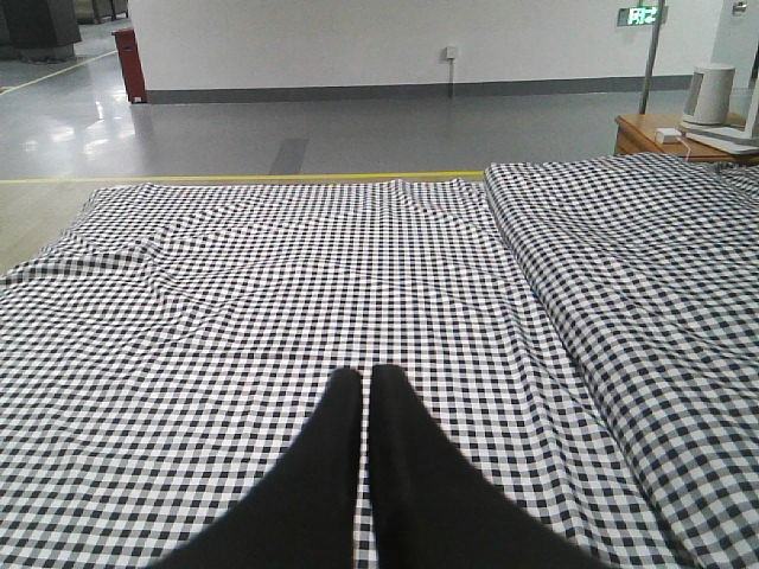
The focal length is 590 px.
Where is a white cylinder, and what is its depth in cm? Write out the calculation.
Position in the image: (707, 106)
Edges: (704, 124), (713, 63)
Size in pixels = sqrt((713 - 704)**2 + (124 - 63)**2) = 62 px
Actual size ~ 18.1 cm
Depth = focal length * actual size / size in pixels = 590 * 18.1 / 62 = 172.2 cm
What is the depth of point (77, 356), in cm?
90.1
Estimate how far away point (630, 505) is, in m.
0.620
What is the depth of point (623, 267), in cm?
93.6
